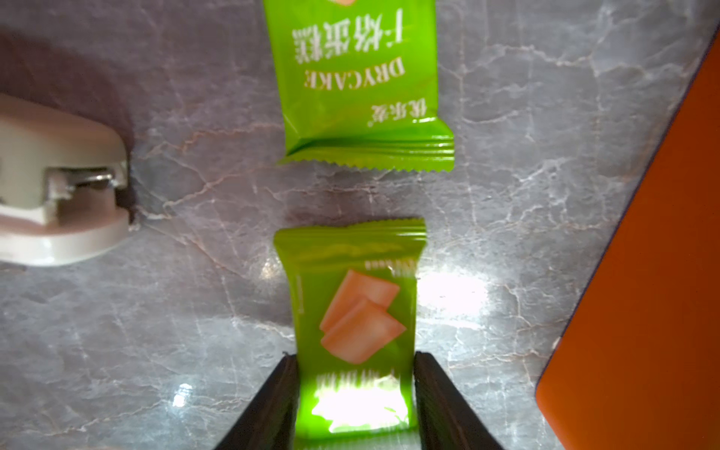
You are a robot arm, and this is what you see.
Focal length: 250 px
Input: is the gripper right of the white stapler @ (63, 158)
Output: yes
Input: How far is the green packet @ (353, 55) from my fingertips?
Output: 3.8 in
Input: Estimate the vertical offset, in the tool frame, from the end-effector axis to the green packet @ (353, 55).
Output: 3.7 in up
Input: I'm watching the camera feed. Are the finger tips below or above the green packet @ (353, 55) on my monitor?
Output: below
